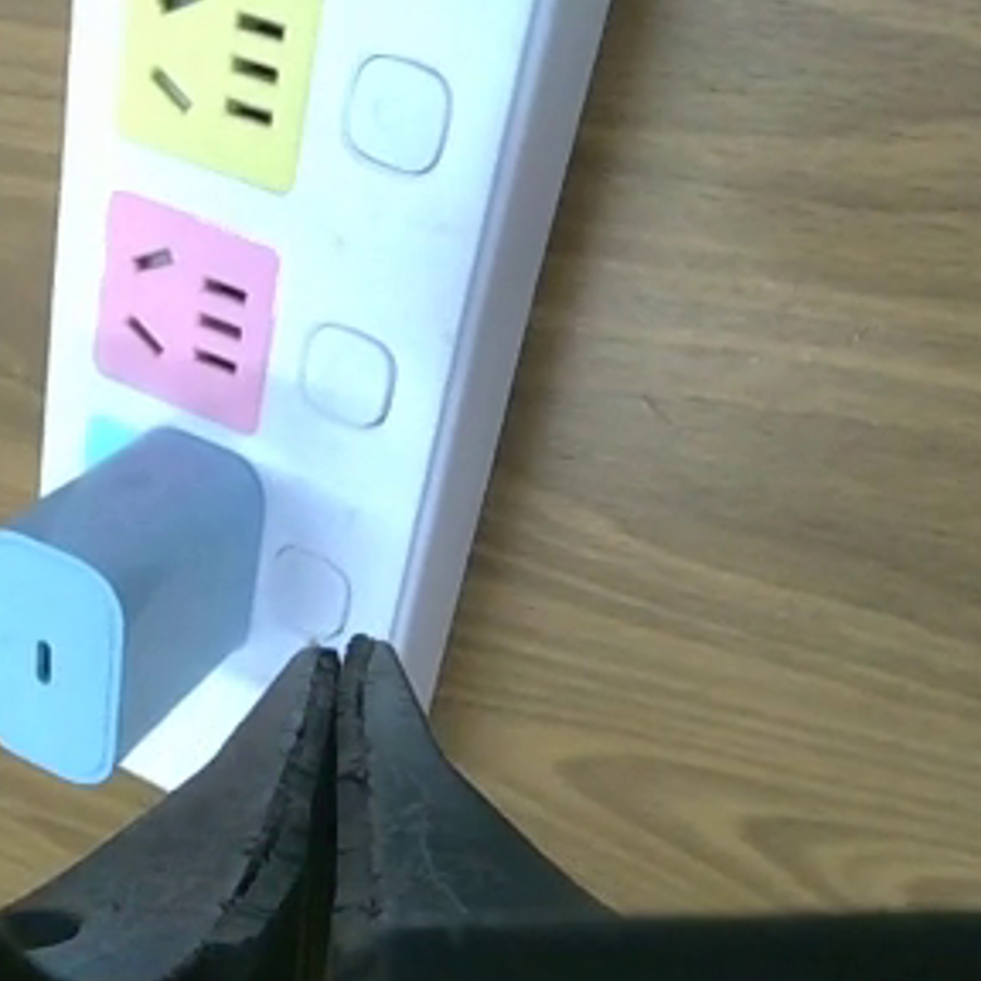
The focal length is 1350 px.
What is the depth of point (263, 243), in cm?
20.8
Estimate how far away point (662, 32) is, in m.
0.20
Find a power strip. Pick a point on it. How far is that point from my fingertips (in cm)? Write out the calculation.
Where the fingertips would meet: at (344, 675), depth ≈ 14.9 cm
Power strip: at (471, 154), depth ≈ 18.8 cm
Forward = object depth − fingertip depth = 18.8 − 14.9 = 3.9 cm
Right of the fingertips ≈ 1.6 cm
Down from the fingertips ≈ -6.8 cm
Distance = √(forward² + right² + down²) = √(3.9² + 1.6² + (-6.8)²) = 8.0 cm
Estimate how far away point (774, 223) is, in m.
0.20
